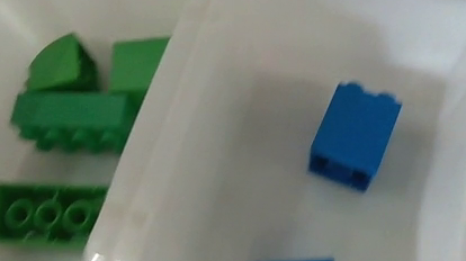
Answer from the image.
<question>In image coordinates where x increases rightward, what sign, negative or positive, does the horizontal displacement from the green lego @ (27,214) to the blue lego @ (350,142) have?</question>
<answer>Positive</answer>
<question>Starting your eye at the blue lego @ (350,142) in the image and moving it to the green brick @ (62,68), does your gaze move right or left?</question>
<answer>Left</answer>
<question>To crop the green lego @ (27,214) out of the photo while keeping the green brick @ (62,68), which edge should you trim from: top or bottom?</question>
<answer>Bottom</answer>
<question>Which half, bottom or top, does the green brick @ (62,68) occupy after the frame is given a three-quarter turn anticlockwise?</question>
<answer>Top</answer>
